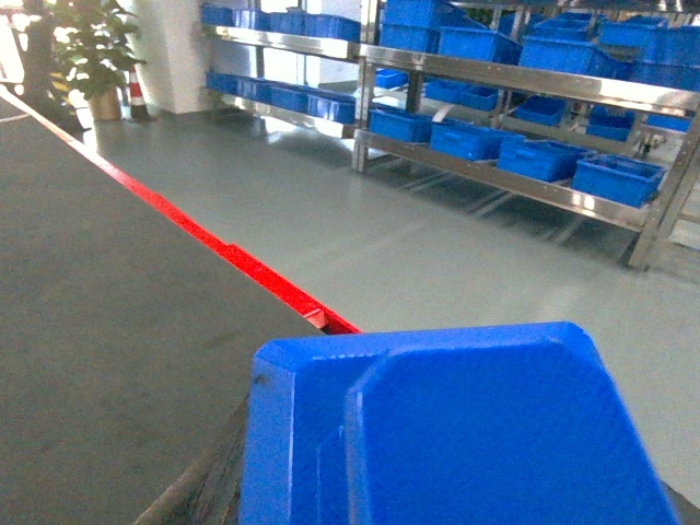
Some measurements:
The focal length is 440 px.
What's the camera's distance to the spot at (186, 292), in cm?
58.9 centimetres from the camera.
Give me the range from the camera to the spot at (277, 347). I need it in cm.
It's 7.8 centimetres away.
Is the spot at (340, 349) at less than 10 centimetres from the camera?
yes
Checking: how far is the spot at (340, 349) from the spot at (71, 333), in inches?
Straight line: 21.3 inches.
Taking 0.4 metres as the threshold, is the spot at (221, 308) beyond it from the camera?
yes
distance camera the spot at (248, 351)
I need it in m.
Around 0.497 metres.
